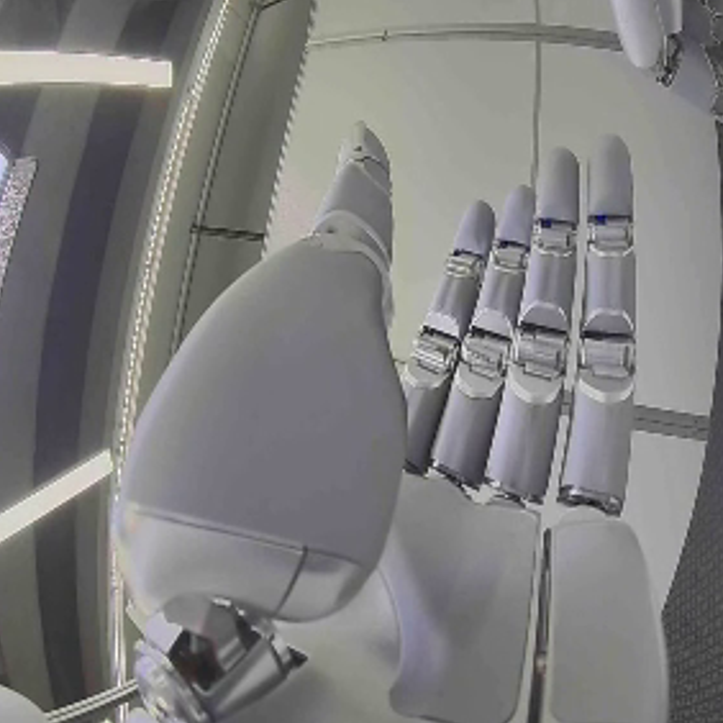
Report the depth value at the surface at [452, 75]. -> 90.5 centimetres
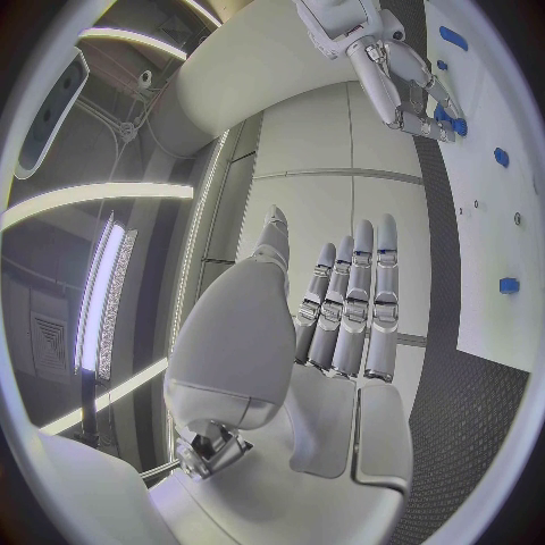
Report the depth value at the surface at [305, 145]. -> 111.4 centimetres
